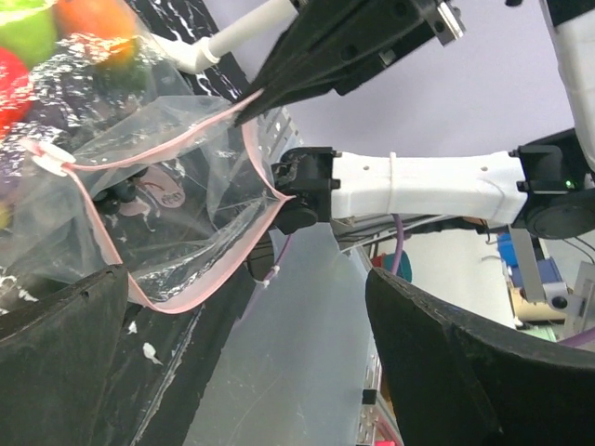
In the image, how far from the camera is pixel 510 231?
1.648 ft

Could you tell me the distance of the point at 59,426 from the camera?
9.1cm

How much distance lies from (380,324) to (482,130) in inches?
25.69

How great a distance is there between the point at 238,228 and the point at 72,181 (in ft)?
0.377

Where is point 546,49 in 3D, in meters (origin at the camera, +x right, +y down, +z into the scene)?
(0.346, -0.243, 0.603)

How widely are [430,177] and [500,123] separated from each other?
32.4 centimetres

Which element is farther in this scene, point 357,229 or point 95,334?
point 357,229

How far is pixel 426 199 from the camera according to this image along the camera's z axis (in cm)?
44.6

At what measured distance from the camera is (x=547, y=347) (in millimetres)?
81

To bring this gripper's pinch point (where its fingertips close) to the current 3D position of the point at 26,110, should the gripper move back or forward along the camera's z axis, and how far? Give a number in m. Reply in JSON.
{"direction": "forward", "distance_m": 0.078}

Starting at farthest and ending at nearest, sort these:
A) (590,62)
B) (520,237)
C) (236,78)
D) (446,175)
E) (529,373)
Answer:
1. (236,78)
2. (520,237)
3. (446,175)
4. (590,62)
5. (529,373)

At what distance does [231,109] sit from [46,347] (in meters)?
0.186

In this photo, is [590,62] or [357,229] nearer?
[590,62]

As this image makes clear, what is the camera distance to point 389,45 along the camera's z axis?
24.6 centimetres

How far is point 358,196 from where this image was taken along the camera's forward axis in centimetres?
45.2

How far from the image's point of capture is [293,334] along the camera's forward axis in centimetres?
61.0

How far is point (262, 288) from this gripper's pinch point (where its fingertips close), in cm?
42.1

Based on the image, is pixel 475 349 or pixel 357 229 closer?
pixel 475 349

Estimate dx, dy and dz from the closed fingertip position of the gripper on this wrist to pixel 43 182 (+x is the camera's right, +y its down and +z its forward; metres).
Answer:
(-0.131, -0.043, 0.074)

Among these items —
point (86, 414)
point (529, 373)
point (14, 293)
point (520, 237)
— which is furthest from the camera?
point (520, 237)

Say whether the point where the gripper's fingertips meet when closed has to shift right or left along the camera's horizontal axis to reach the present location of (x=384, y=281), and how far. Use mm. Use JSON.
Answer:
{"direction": "right", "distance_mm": 47}

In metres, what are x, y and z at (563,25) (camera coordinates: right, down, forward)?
(0.176, -0.132, 0.289)

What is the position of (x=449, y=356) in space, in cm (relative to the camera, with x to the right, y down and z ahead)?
(3.3, 2.9, 9.1)

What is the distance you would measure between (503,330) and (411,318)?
24 millimetres

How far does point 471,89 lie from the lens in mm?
659

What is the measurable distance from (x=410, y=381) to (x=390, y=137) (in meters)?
0.678

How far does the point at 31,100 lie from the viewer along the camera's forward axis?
22.9 centimetres
